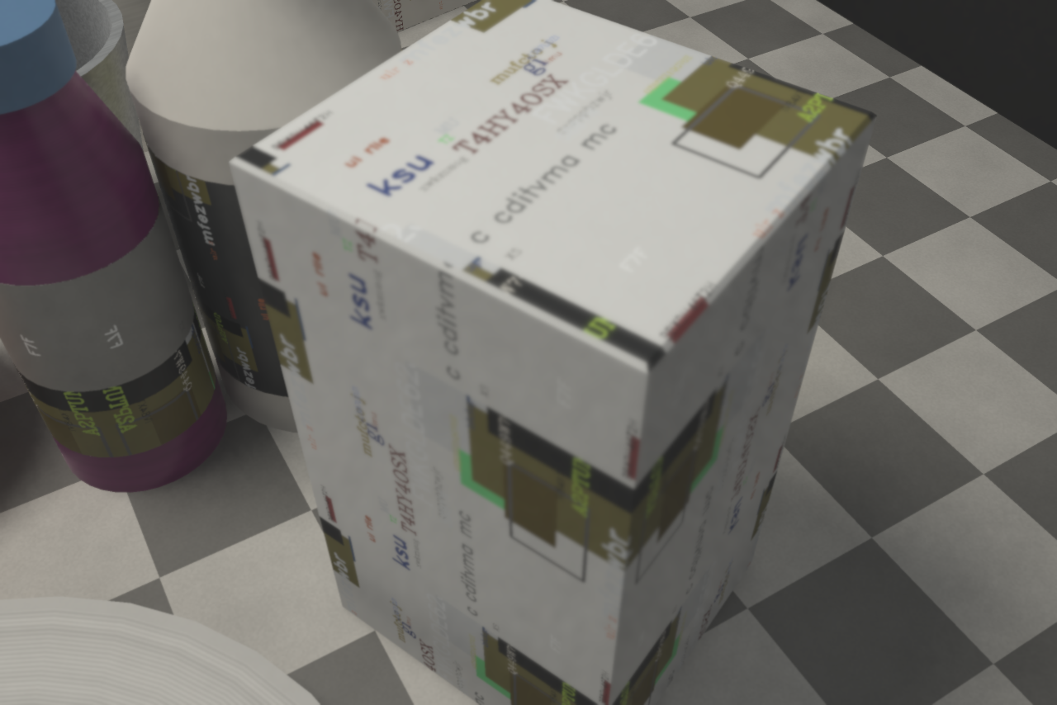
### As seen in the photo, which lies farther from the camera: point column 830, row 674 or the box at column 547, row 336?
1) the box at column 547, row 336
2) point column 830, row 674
2

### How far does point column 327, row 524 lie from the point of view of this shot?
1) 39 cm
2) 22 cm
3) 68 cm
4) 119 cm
2

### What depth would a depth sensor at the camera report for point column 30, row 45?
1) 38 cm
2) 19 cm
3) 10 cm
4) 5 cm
2

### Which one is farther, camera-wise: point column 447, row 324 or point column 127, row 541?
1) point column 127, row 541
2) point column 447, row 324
1

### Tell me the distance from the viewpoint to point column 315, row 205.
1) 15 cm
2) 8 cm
1

